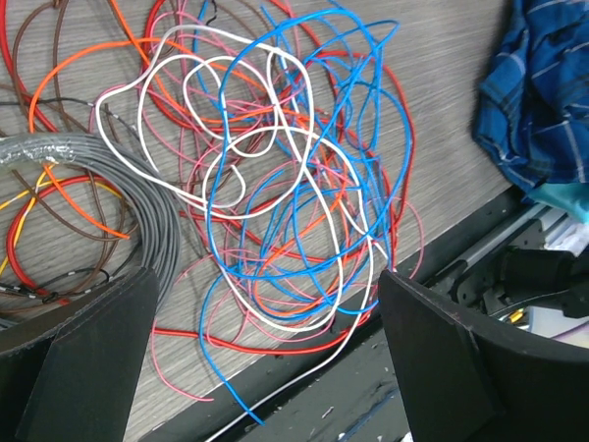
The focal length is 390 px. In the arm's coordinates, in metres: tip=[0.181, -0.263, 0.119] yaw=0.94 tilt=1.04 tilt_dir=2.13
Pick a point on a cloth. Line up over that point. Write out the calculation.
Cloth: at (533, 112)
Going straight down, the gripper lands at: (177, 268)
Offset right in the image ~ 0.407 m
Offset up in the image ~ 0.172 m
Image right, in the arm's axes = (cos(yaw), sin(yaw)) = (cos(0.94), sin(0.94)) = (0.590, 0.808)
Image up, in the arm's axes = (-sin(yaw), cos(yaw)) = (-0.808, 0.590)
Move = offset right * image right + offset up * image up = 0.407 * (0.590, 0.808) + 0.172 * (-0.808, 0.590) = (0.101, 0.430) m
New position = tip + move = (0.181, -0.263) + (0.101, 0.430) = (0.282, 0.167) m
Length of the move = sqrt(0.101**2 + 0.430**2) = 0.442 m
Lined up to begin with (within 0.02 m)? 0.442 >= 0.02, so no
